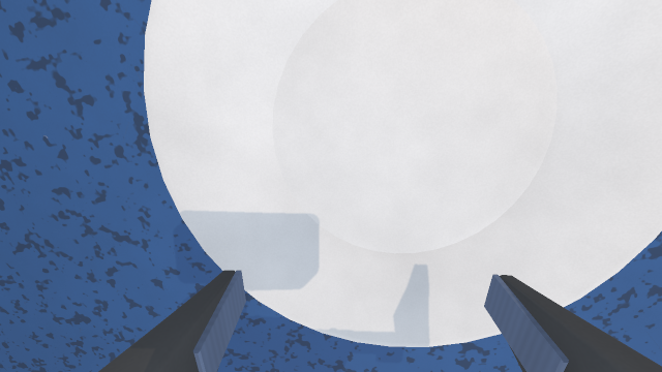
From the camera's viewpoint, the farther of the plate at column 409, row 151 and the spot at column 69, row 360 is the spot at column 69, row 360.
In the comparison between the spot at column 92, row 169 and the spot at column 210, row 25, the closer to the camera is the spot at column 210, row 25.
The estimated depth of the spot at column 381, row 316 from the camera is 139 mm.
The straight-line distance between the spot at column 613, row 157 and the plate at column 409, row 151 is 82 mm.
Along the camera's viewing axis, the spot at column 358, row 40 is 107 mm out.
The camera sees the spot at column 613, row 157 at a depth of 108 mm.
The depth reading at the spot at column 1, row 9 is 115 mm.
